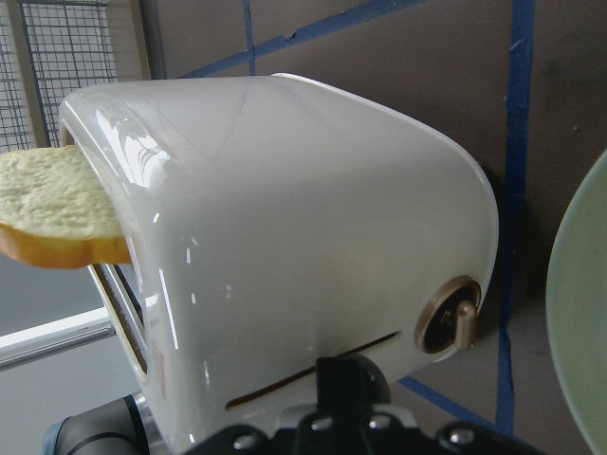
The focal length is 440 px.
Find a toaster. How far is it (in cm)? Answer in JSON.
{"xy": [284, 217], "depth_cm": 15.0}
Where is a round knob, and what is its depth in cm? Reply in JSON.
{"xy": [450, 318], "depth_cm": 19.0}
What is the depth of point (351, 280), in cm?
16.0
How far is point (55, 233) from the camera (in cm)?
16.6
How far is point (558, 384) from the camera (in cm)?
20.9
